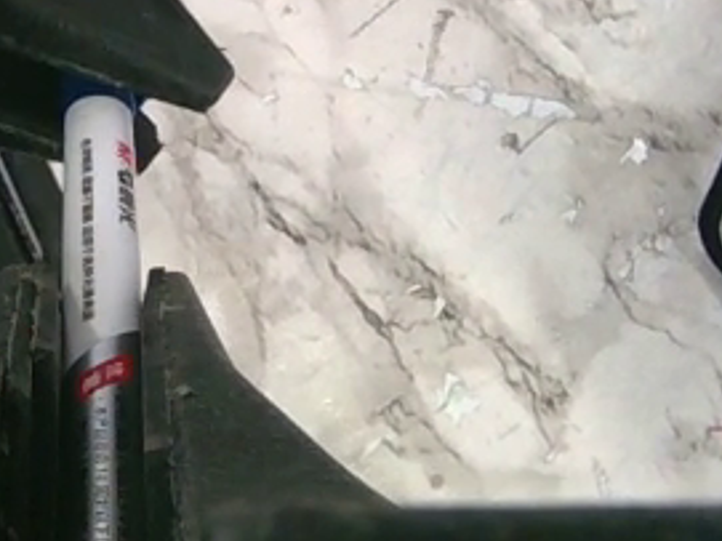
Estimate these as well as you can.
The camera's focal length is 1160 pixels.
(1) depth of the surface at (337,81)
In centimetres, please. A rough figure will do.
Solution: 40 cm.
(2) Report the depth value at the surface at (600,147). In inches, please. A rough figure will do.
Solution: 15 in.
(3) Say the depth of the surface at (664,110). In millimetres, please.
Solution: 372 mm.
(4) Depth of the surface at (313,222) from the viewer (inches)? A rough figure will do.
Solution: 16 in.
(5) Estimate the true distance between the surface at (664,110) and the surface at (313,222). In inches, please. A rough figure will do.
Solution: 5 in.
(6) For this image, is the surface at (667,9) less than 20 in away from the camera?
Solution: Yes.
